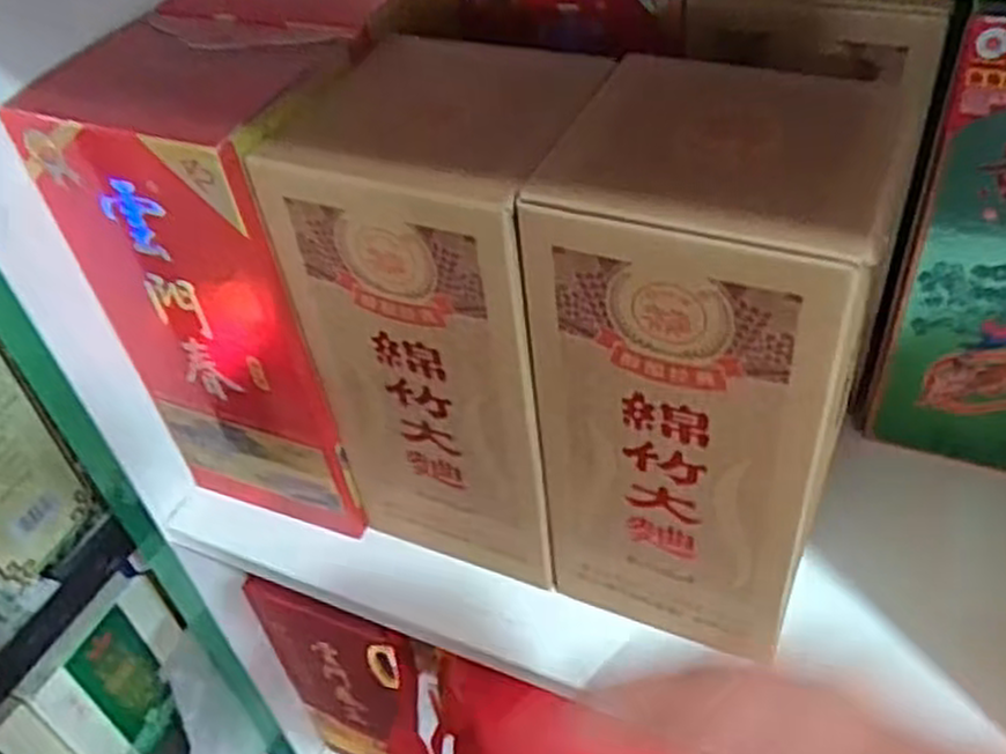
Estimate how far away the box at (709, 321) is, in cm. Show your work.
Opposite edges: (754, 66), (601, 608)
Real size ≈ 26.7 cm
Size in pixels = sqrt((754 - 601)^2 + (608 - 66)^2) = 563 px
Focal length ≈ 900 px
Depth = focal length * real size / size in pixels = 900 * 26.7 / 563 = 42.7 cm
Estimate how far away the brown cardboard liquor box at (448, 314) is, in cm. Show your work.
Opposite edges: (442, 41), (383, 533)
Real size ≈ 26.5 cm
Size in pixels = sqrt((442 - 383)^2 + (533 - 41)^2) = 496 px
Depth = focal length * real size / size in pixels = 900 * 26.5 / 496 = 48.1 cm
